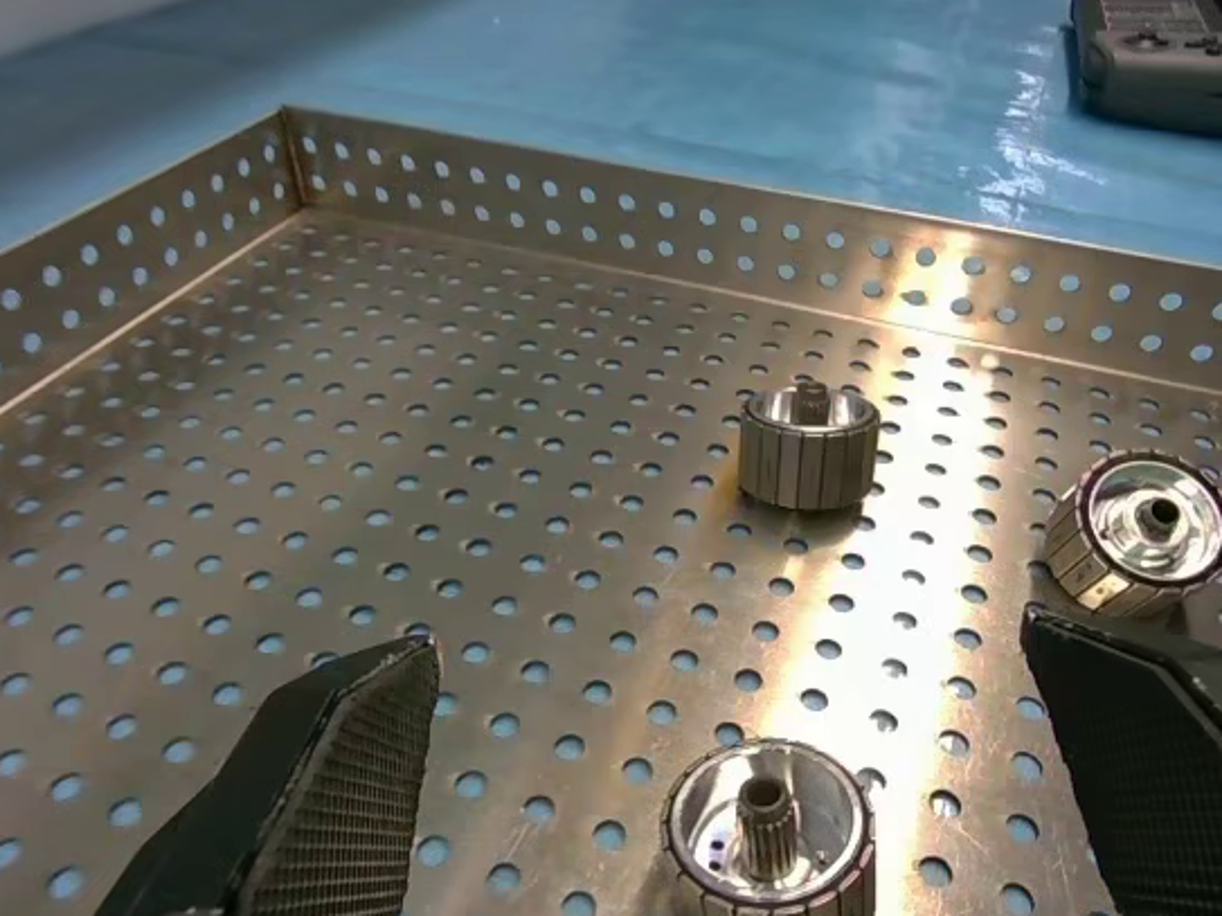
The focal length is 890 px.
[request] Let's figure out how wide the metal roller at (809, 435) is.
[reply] roughly 0.036 m
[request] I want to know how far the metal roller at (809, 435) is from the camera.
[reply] roughly 0.232 m
